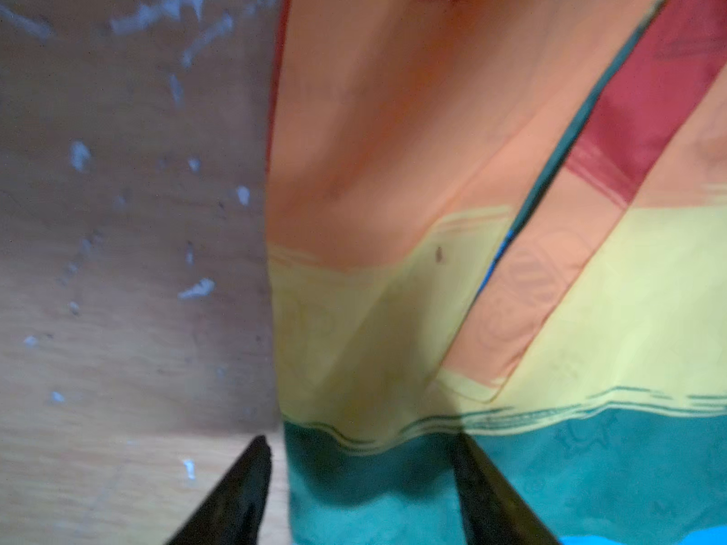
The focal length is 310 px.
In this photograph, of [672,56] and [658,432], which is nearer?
[672,56]

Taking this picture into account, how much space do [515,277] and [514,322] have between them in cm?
1.3

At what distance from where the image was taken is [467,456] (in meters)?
0.087

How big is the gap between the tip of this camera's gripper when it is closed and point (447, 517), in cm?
4.6

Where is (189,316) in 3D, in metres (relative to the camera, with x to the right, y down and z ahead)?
(-0.055, 0.013, 0.093)

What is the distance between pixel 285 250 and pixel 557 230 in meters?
0.071

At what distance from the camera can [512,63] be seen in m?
0.068

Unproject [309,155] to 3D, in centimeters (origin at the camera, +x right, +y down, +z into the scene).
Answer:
(-1.4, -2.8, 7.8)

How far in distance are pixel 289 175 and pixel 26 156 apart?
0.074m

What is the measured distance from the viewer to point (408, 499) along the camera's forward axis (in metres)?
0.104

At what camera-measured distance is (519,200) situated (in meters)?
0.076

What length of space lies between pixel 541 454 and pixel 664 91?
9.8 centimetres

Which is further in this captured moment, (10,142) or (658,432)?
(658,432)

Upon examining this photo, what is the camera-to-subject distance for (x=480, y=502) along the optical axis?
7.8 cm

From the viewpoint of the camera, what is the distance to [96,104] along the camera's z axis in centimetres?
7.7

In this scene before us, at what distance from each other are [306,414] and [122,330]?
0.210 ft

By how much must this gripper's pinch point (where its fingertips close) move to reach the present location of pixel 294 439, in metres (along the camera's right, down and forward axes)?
(-0.017, 0.000, 0.001)

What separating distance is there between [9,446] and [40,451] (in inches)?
0.43

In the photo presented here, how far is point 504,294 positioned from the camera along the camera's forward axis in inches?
3.32

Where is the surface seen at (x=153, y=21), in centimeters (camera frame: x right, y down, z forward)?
(-5.2, -5.8, 7.2)

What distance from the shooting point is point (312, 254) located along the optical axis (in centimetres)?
8.2

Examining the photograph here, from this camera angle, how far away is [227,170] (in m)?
0.082

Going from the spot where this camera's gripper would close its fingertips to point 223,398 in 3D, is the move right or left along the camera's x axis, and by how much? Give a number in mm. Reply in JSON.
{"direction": "left", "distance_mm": 42}

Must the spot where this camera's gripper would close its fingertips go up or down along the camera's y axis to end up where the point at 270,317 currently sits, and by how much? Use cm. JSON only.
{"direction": "up", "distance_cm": 3.7}

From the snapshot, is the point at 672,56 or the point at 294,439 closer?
the point at 672,56
